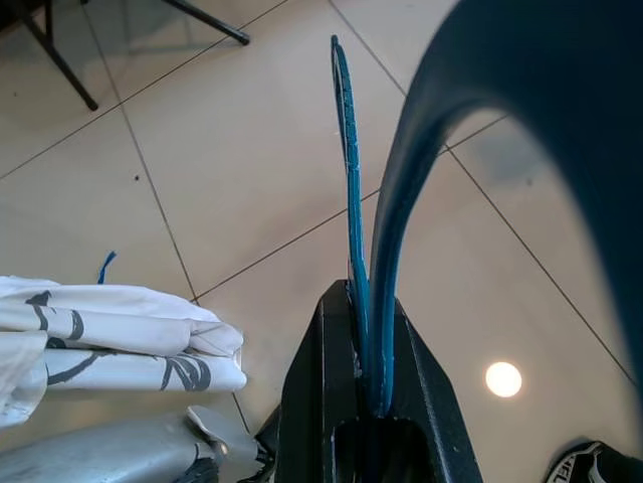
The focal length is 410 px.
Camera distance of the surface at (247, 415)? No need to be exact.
Approximately 72 cm.

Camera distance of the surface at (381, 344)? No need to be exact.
Approximately 7 cm.

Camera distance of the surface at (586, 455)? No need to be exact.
Approximately 57 cm.

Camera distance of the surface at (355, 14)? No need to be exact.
Approximately 95 cm.

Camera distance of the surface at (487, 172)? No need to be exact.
Approximately 76 cm.

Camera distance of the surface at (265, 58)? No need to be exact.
Approximately 97 cm.

